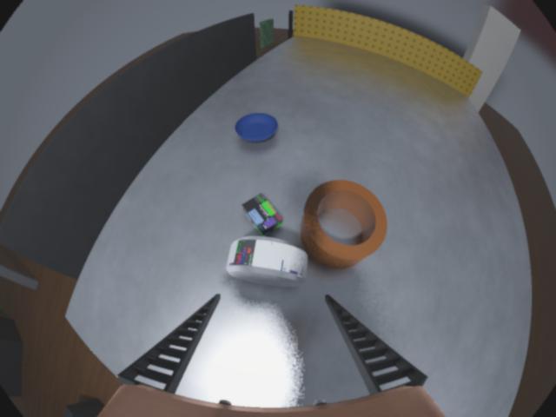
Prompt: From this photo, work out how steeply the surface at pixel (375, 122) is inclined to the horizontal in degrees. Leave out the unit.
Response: 0

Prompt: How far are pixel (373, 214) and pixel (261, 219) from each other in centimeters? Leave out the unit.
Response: 14.5

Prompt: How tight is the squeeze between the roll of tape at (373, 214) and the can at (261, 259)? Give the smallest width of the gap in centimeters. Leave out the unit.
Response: 1.7

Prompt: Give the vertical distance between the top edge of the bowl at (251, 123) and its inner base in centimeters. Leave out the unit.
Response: 1.7

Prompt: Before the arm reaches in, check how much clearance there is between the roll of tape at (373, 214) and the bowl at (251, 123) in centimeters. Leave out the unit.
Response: 14.4

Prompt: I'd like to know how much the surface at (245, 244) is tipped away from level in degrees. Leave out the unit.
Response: 29

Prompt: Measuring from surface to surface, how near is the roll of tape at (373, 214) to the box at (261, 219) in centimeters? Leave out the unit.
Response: 2.5

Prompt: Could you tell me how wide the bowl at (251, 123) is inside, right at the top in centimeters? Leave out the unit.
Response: 7.9

